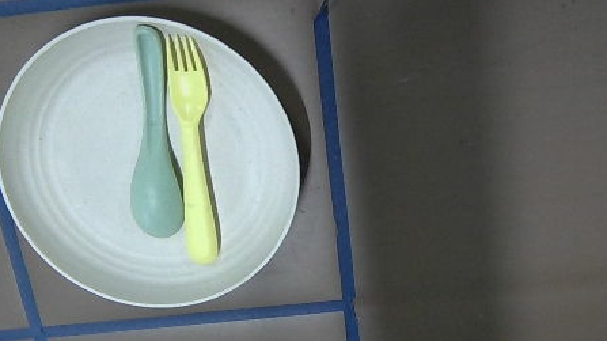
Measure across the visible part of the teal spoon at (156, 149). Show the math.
Real span ≈ 14.4 cm
Edges: (156, 30), (156, 237)
Span in pixels = 237 − 30 = 207 px
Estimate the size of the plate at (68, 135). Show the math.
Real span ≈ 20.0 cm
Edges: (37, 52), (256, 271)
Span in pixels = √((256 − 37)² + (271 − 52)²) = 310 px
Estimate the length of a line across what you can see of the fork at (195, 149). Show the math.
Real span ≈ 15.8 cm
Edges: (183, 35), (208, 262)
Span in pixels = √((208 − 183)² + (262 − 35)²) = 228 px
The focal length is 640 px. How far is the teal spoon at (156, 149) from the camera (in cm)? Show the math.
Depth = focal length × real span ÷ span in pixels = 640 × 14.4 ÷ 207 = 44.5 cm
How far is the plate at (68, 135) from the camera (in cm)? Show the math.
Depth = focal length × real span ÷ span in pixels = 640 × 20.0 ÷ 310 = 41.3 cm
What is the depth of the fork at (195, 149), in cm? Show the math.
Depth = focal length × real span ÷ span in pixels = 640 × 15.8 ÷ 228 = 44.4 cm
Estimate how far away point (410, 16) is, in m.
0.405
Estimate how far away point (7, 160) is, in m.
0.424
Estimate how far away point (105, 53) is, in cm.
41.3
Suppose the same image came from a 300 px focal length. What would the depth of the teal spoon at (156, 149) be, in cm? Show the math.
Depth = focal length × real span ÷ span in pixels = 300 × 14.4 ÷ 207 = 20.9 cm
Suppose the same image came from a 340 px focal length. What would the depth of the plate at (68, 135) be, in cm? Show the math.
Depth = focal length × real span ÷ span in pixels = 340 × 20.0 ÷ 310 = 21.9 cm
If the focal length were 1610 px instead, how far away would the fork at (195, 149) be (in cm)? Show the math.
Depth = focal length × real span ÷ span in pixels = 1610 × 15.8 ÷ 228 = 111.6 cm
